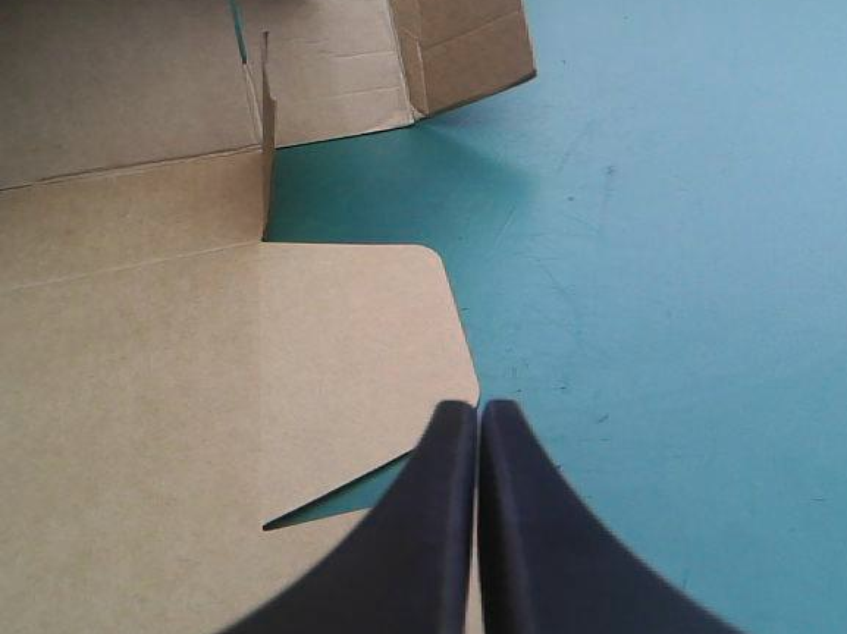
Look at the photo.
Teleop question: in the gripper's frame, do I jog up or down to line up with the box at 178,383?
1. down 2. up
1. down

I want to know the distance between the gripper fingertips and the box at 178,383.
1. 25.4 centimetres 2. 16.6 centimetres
1. 25.4 centimetres

